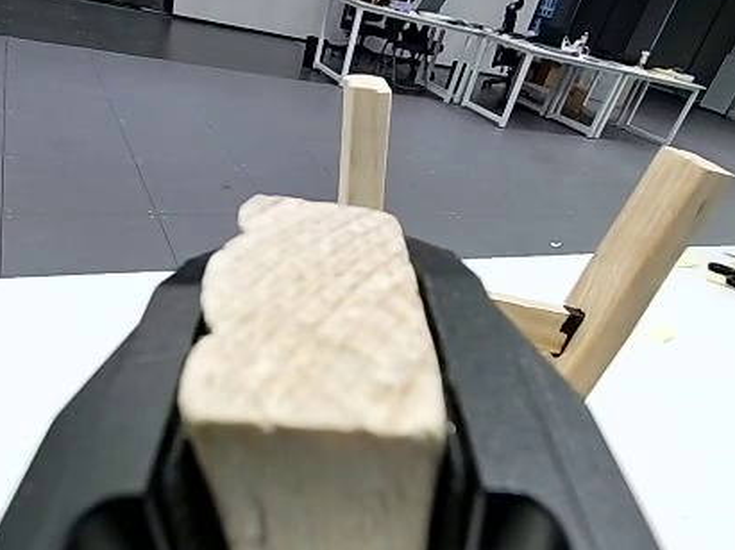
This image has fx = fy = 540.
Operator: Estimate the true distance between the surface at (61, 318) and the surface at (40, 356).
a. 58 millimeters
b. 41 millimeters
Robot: b. 41 millimeters
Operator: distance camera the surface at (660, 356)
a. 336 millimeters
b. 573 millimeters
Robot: b. 573 millimeters
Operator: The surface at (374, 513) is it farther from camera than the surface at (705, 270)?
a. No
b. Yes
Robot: a. No
